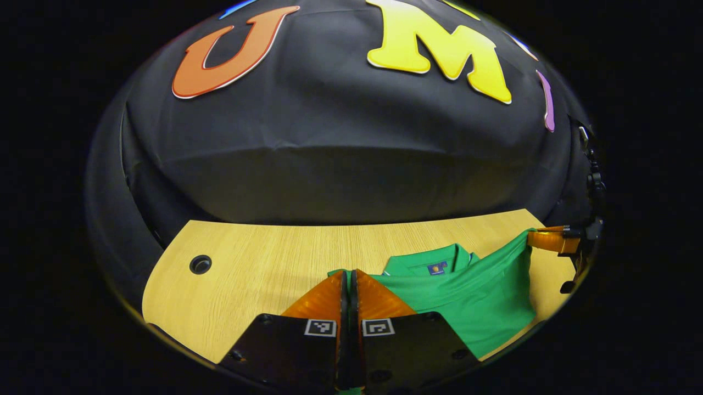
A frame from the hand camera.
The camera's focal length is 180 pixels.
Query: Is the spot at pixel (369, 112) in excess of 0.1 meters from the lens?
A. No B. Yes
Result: B
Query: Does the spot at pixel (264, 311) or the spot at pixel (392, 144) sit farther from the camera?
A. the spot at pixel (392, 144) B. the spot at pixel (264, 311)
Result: A
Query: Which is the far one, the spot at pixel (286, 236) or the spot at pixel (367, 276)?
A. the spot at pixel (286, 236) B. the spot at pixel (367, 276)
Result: A
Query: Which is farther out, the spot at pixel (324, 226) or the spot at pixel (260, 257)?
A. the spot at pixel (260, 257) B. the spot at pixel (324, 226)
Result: B
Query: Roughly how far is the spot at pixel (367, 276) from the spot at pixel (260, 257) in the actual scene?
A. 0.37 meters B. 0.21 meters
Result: B
